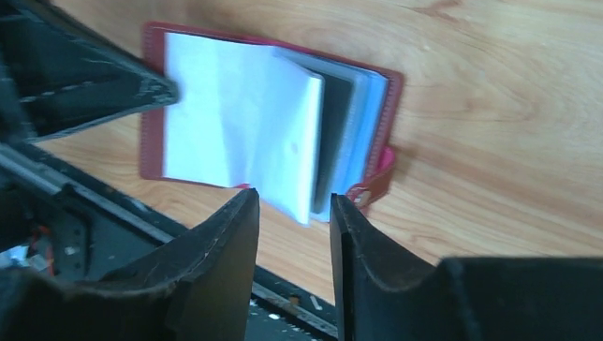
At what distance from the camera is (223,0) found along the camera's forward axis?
0.838 feet

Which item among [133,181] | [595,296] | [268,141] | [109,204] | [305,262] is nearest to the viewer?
[595,296]

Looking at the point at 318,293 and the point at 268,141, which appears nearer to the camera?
the point at 268,141

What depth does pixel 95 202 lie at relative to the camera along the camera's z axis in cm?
39.2

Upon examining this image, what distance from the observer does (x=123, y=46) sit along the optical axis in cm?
30.8

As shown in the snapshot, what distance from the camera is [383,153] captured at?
23.2cm

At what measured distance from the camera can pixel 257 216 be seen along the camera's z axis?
150mm

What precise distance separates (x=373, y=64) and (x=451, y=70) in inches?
1.68

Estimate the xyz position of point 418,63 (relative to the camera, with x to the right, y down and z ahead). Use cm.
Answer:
(6.3, -5.8, 21.2)

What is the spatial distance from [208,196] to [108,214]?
13.5 centimetres

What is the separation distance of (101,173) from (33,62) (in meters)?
0.179

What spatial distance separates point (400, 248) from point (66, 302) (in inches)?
2.65

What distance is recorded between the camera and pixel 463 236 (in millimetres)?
228

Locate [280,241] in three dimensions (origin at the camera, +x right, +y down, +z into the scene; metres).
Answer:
(-0.015, 0.050, 0.291)

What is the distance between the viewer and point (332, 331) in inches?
11.82

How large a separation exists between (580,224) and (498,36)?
4.05 inches

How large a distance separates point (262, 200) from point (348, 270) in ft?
0.678

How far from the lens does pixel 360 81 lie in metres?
0.216

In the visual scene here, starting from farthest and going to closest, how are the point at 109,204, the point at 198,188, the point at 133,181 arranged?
the point at 109,204, the point at 133,181, the point at 198,188

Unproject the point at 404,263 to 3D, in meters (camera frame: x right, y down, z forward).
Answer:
(0.020, 0.018, 0.080)

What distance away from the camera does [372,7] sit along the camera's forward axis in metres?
0.214

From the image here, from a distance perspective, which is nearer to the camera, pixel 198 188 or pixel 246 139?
pixel 246 139

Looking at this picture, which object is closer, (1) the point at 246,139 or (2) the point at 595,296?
(2) the point at 595,296
